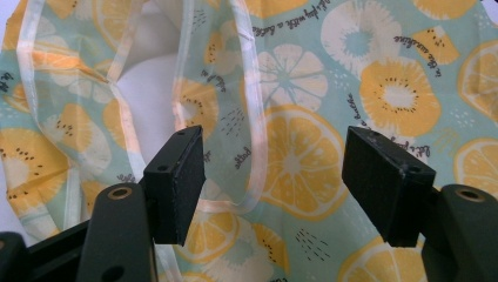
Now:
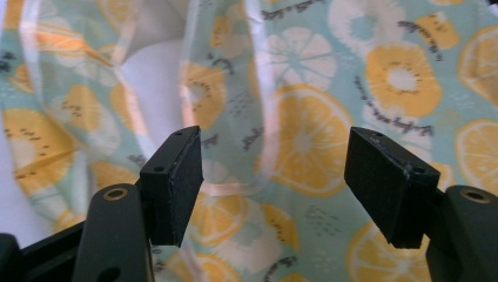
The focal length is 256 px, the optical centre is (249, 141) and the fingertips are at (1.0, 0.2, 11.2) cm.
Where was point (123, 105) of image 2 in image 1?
[117, 121]
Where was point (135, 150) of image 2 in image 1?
[126, 169]
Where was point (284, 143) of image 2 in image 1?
[275, 164]
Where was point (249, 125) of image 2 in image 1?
[241, 143]
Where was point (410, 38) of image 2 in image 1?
[407, 53]
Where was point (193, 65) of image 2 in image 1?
[187, 82]
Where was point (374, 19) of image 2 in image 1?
[369, 34]
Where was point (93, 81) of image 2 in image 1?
[87, 99]
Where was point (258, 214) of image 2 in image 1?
[250, 233]
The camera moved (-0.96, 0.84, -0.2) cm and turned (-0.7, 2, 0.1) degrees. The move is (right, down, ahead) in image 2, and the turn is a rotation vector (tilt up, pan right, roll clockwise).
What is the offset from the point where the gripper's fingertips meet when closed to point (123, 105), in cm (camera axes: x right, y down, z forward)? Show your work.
Same point in image 1: (117, 121)
Lens distortion: small
With the camera's turn undone = (117, 121) rotated by (0.7, -2, -0.1) degrees = (105, 118)
Disparity in x = 105 - 123 = -18 px
Pixels from centre = 105 - 249 = -144 px
Depth = (focal length * move right - pixels from centre * move ahead) / disparity = (256 * (-0.96) - (-144) * (-0.2)) / (-18) = (-245.76 - 28.8) / (-18) = -274.56 / (-18) = 15.3 cm
Right of the camera = (x - centre x) * depth / focal length = (123 - 249) * 15.3 / 256 = -7.5 cm
Down from the camera = (y - centre y) * depth / focal length = (105 - 141) * 15.3 / 256 = -2.2 cm
Offset = (right, down, depth) - fingertips = (-7.5, -2.2, 15.3) - (1.0, 0.2, 11.2) = (-8.5, -2.4, 4.1) cm
Is that point where the fingertips would close? no
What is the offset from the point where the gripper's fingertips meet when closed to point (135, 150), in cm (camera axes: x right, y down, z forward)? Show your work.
Same point in image 1: (126, 169)
Lens distortion: small
With the camera's turn undone = (126, 169) rotated by (0.7, -2, -0.1) degrees = (115, 167)
Disparity in x = 115 - 135 = -20 px
Pixels from centre = 115 - 249 = -134 px
Depth = (focal length * move right - pixels from centre * move ahead) / disparity = (256 * (-0.96) - (-134) * (-0.2)) / (-20) = (-245.76 - 26.8) / (-20) = -272.56 / (-20) = 13.6 cm
Right of the camera = (x - centre x) * depth / focal length = (135 - 249) * 13.6 / 256 = -6.1 cm
Down from the camera = (y - centre y) * depth / focal length = (150 - 141) * 13.6 / 256 = 0.5 cm
Offset = (right, down, depth) - fingertips = (-6.1, 0.5, 13.6) - (1.0, 0.2, 11.2) = (-7.1, 0.3, 2.4) cm
Is that point where the fingertips would close? no
